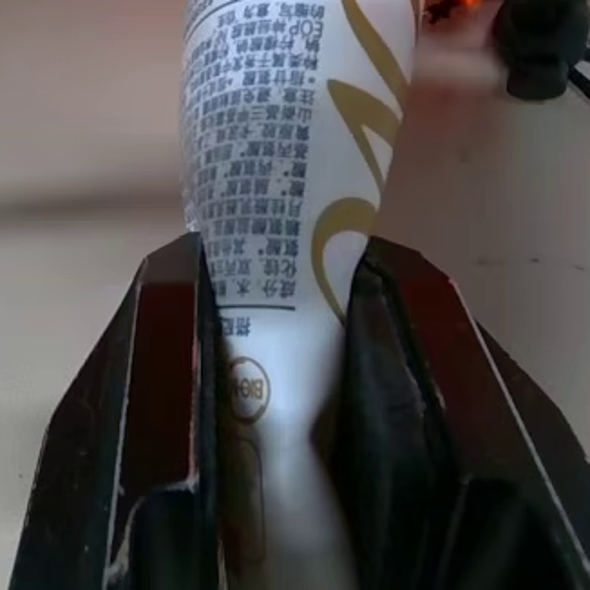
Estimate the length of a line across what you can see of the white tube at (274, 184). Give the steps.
Real size ≈ 2.2 cm
Edges: (186, 175), (379, 196)
Size in the image = √((379 − 186)² + (196 − 175)²) = 194 px
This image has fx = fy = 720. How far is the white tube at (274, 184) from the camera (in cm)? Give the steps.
Depth = focal length × real size / size in the image = 720 × 2.2 / 194 = 8.2 cm
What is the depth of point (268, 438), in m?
0.07
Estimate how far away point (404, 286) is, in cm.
7.6
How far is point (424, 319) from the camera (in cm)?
7.1
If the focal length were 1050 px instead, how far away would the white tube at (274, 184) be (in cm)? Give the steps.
Depth = focal length × real size / size in the image = 1050 × 2.2 / 194 = 11.9 cm
